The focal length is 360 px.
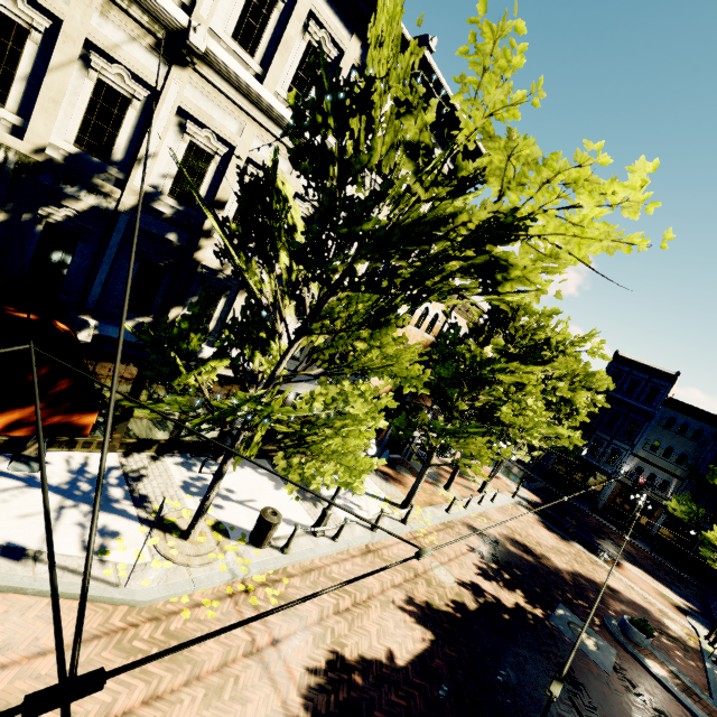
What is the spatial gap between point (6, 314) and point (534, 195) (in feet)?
26.9

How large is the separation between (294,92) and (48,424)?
704 centimetres

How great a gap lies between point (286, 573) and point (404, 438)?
7.21 metres

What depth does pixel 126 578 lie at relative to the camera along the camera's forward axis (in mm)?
7086

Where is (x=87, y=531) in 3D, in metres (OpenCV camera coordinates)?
(-5.76, 3.69, 7.64)

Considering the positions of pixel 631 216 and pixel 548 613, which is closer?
pixel 631 216

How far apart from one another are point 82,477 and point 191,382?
4.49 meters

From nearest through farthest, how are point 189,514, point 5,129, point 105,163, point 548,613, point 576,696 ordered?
point 5,129 < point 105,163 < point 189,514 < point 576,696 < point 548,613

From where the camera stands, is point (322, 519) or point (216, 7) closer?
point (216, 7)

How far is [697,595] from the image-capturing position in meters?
23.8

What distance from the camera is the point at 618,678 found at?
38.4ft

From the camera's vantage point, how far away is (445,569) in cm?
1282

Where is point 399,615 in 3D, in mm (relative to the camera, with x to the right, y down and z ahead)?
(1113, 6998, 9758)

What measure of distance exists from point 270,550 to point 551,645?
9807mm

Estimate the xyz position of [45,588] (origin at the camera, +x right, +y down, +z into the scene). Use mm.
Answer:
(-5466, 4019, 6258)

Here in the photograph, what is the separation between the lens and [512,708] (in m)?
8.66

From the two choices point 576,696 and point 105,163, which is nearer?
point 105,163

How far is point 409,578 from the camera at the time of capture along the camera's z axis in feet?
37.5

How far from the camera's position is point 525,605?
13.1 metres

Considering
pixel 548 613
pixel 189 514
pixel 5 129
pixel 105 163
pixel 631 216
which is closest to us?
pixel 631 216

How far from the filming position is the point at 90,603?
21.4 ft

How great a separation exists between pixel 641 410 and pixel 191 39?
41385mm

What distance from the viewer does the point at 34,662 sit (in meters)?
5.42
